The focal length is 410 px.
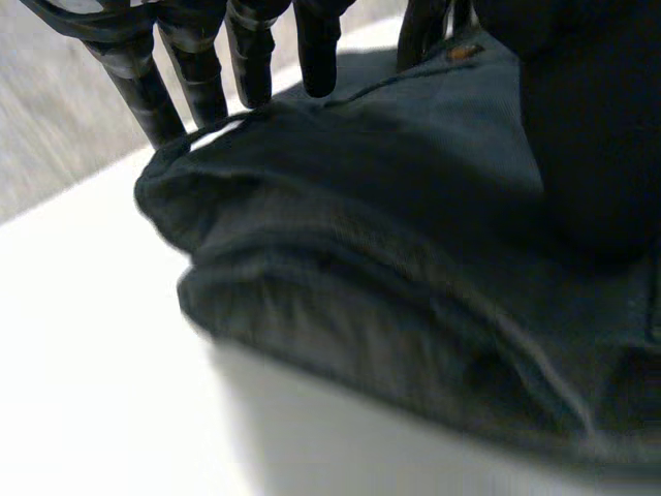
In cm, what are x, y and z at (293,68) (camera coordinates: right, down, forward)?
(-6.7, -32.5, 71.8)

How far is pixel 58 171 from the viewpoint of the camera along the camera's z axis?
560mm

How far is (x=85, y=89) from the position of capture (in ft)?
1.83

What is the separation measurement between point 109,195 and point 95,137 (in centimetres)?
19.9

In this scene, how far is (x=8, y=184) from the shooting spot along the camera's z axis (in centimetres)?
52.8

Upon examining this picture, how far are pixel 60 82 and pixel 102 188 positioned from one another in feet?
0.59

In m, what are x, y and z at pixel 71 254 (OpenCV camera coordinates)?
(-0.213, 0.003, 0.330)

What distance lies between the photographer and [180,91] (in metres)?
0.63

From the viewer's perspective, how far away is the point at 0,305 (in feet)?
0.96

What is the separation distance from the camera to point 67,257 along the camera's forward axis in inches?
12.85

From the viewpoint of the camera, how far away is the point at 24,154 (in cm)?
53.2

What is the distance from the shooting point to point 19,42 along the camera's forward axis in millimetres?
503

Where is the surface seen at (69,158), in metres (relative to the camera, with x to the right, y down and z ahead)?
(-0.368, -0.131, 0.565)

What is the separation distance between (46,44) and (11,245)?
27.9 centimetres

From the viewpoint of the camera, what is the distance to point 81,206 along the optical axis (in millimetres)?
454

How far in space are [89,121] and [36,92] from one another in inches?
2.58
